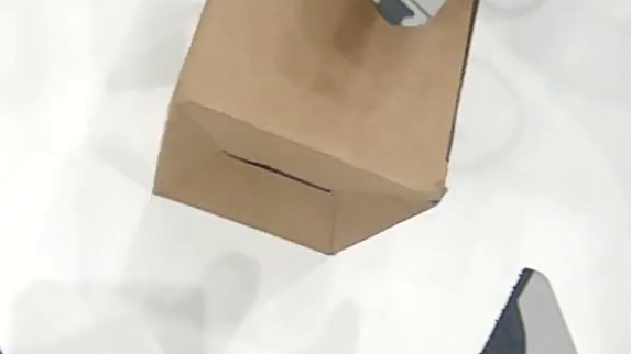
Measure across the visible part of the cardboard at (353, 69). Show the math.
Real size ≈ 7.9 cm
Endpoints: (201, 16), (457, 106)
Size in pixels = sqrt((457 - 201)^2 + (106 - 16)^2) = 271 px
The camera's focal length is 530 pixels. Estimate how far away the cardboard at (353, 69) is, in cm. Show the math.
Depth = focal length * real size / size in pixels = 530 * 7.9 / 271 = 15.5 cm
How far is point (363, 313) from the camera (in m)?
0.224
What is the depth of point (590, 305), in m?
0.258
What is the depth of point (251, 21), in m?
0.145
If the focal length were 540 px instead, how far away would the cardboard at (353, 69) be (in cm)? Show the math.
Depth = focal length * real size / size in pixels = 540 * 7.9 / 271 = 15.7 cm
